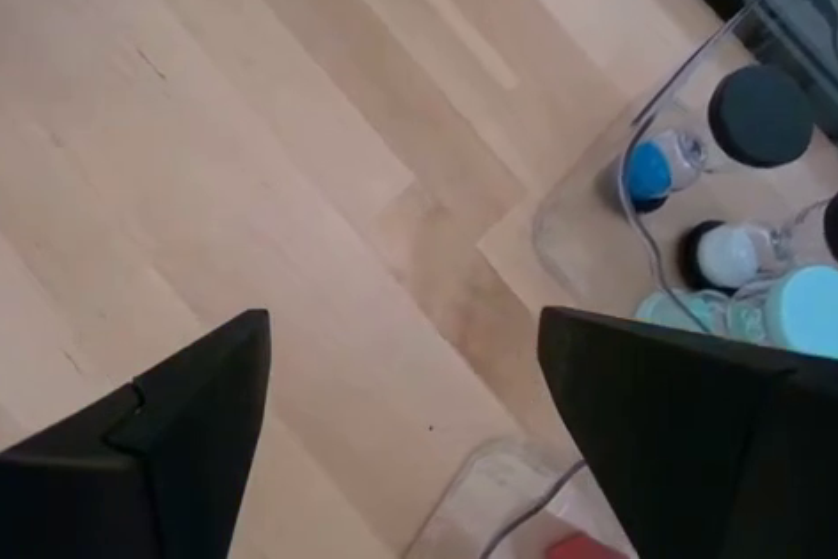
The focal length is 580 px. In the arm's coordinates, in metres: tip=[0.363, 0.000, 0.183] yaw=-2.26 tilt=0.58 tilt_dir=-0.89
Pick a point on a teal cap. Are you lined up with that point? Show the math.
Teal cap: at (819, 313)
Spot straight below the gripper: (330, 350)
Gap right in the picture ≈ 0.195 m
Gap up in the picture ≈ 0.013 m
Picture right, in the arm's axes = (cos(yaw), sin(yaw)) = (cos(-2.26), sin(-2.26)) = (-0.636, -0.772)
Picture up, in the arm's axes = (-sin(yaw), cos(yaw)) = (0.772, -0.636)
Move = gap right × picture right + gap up × picture up = 0.195 × (-0.636, -0.772) + 0.013 × (0.772, -0.636) = (-0.114, -0.159) m
Target = tip + move = (0.363, 0.000) + (-0.114, -0.159) = (0.249, -0.159) m
Distance to move = √((-0.114)² + (-0.159)²) = 0.196 m
Lined up (within 0.02 m)? 0.196 ≥ 0.02, so no
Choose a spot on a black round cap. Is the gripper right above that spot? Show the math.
Black round cap: at (760, 116)
Spot straight below the gripper: (330, 350)
Gap right in the picture ≈ 0.179 m
Gap up in the picture ≈ 0.098 m
Picture right, in the arm's axes = (cos(yaw), sin(yaw)) = (cos(-2.26), sin(-2.26)) = (-0.636, -0.772)
Picture up, in the arm's axes = (-sin(yaw), cos(yaw)) = (0.772, -0.636)
Move = gap right × picture right + gap up × picture up = 0.179 × (-0.636, -0.772) + 0.098 × (0.772, -0.636) = (-0.038, -0.201) m
Target = tip + move = (0.363, 0.000) + (-0.038, -0.201) = (0.325, -0.201) m
Distance to move = √((-0.038)² + (-0.201)²) = 0.205 m
Lined up (within 0.02 m)? 0.205 ≥ 0.02, so no
